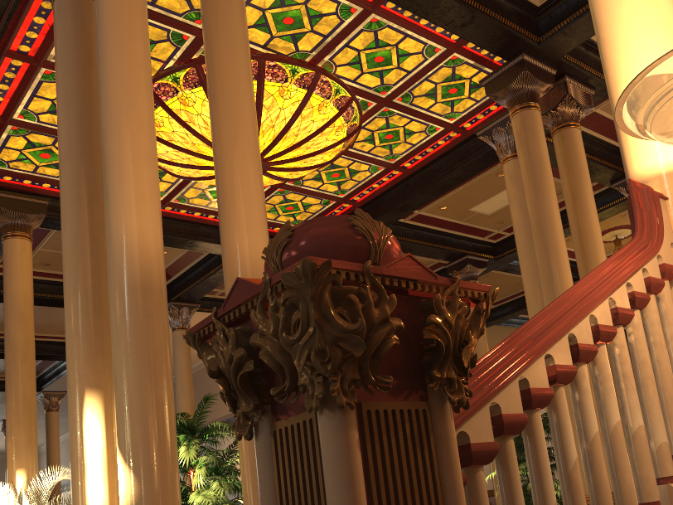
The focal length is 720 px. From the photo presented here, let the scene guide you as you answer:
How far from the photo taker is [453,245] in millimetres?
14211

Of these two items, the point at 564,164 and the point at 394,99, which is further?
the point at 394,99

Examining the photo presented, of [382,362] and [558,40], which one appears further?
[558,40]

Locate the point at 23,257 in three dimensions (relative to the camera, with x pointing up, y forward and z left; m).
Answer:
(-0.11, 10.12, 4.12)

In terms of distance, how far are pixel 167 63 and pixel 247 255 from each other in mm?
4044

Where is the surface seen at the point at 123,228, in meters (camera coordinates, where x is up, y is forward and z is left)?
(0.13, 4.80, 1.34)

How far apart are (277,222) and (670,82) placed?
36.2 feet

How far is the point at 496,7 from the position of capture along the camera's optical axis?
794 centimetres

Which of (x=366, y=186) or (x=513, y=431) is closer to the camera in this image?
(x=513, y=431)

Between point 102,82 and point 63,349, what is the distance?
13826 millimetres

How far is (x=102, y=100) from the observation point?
17.0 feet

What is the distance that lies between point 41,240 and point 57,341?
5.87 m

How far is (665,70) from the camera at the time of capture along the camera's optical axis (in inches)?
72.2

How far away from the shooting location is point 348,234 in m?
1.44

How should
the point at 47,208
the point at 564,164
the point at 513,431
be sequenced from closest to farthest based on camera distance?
the point at 513,431 < the point at 564,164 < the point at 47,208

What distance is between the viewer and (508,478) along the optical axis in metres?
1.67

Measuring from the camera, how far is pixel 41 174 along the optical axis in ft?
34.3

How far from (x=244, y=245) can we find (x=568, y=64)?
5.30 m

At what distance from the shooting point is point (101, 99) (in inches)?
205

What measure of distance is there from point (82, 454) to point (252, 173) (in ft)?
7.54

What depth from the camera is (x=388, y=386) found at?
130 centimetres

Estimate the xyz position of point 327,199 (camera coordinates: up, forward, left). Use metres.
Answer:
(0.83, 11.96, 0.13)

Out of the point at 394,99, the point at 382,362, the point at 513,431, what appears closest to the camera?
the point at 382,362
